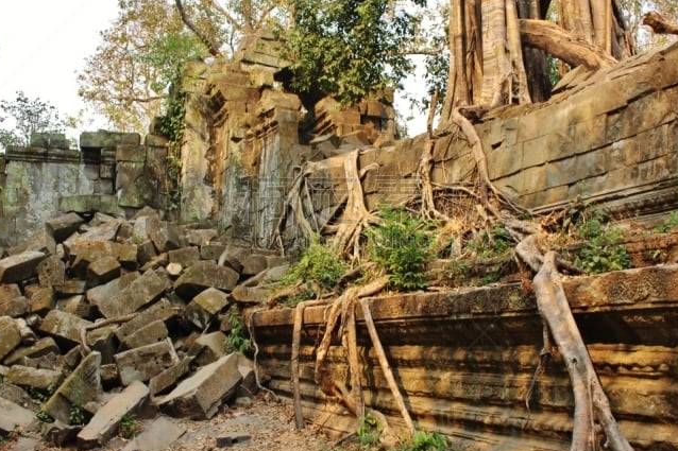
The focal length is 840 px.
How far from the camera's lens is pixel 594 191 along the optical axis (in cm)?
483

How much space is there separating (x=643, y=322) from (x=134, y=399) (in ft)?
13.9

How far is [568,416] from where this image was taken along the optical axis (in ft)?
11.8

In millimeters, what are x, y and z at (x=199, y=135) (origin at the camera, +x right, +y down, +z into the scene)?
(-2120, -1372, 12810)

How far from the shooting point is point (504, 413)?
3.99 meters

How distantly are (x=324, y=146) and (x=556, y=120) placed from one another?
4510 mm

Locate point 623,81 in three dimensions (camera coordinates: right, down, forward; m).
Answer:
(1.62, -0.82, 4.73)

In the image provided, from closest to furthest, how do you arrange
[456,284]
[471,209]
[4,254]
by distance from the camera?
[456,284] < [471,209] < [4,254]

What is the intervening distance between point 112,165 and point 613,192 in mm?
10071

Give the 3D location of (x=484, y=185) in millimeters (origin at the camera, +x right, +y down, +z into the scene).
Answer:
(999, -278, 5758)

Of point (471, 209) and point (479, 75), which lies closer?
point (471, 209)

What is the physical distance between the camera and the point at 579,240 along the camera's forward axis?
172 inches

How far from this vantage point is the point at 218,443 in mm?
5708

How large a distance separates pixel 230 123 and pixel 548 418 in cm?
901

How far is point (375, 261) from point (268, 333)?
1.62 m

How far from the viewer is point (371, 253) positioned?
19.2 feet

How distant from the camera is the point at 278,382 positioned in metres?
6.79

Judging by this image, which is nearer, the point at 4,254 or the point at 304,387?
the point at 304,387

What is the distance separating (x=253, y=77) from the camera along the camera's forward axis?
40.9 ft

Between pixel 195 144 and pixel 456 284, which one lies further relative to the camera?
pixel 195 144

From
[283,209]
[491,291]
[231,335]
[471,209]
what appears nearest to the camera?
[491,291]

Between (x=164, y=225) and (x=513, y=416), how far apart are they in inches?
243

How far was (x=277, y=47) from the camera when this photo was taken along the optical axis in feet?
42.8
